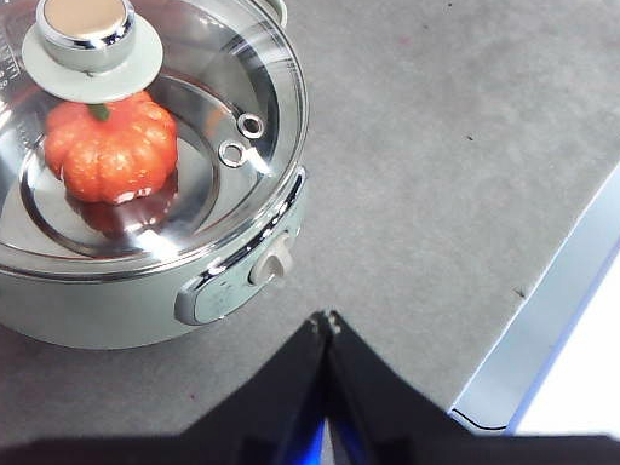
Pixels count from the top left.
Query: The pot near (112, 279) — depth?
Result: 283 mm from the camera.
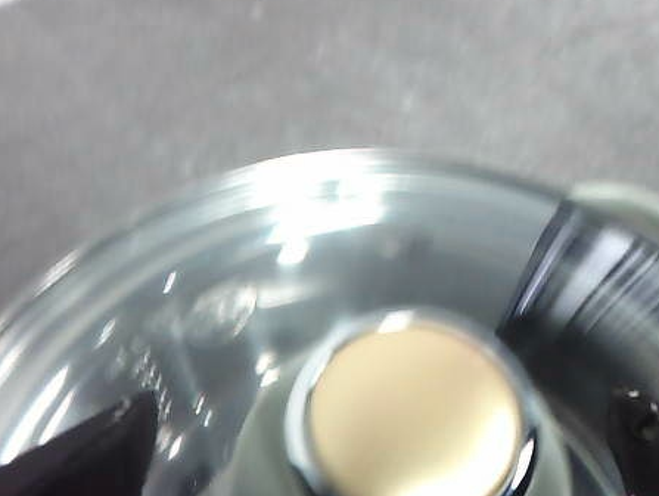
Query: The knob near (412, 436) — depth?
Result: 126 mm from the camera.
